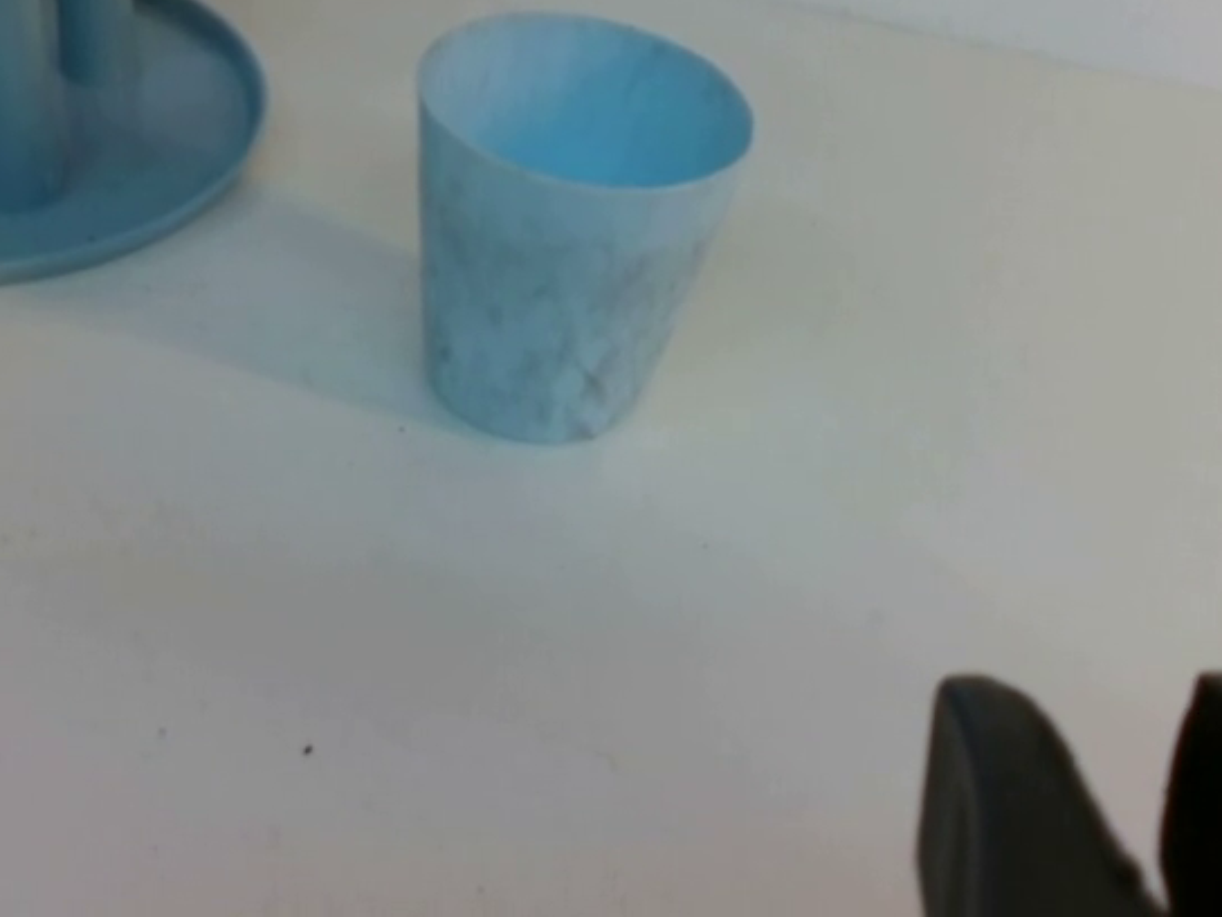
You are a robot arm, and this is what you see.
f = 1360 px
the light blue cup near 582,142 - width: 7.0 cm.
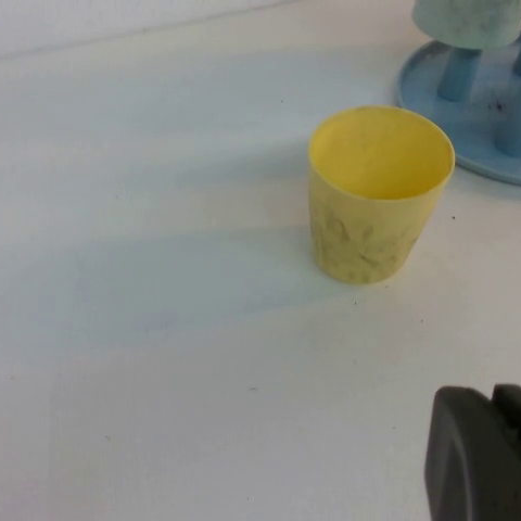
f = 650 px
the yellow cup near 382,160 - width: 7.1 cm.
